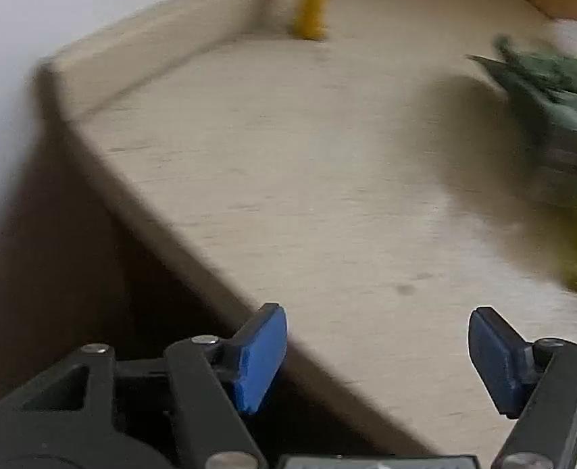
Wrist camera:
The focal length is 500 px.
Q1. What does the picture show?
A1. A robot gripper with two blue-tipped fingers is over the edge of a countertop, with a greyish-green object at the right and a yellow object at the top.

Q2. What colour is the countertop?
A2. Beige

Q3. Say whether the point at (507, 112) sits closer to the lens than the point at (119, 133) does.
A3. Nope.

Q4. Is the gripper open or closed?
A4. Open

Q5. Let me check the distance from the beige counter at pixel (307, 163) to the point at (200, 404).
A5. About 8.1 inches, straight-line.

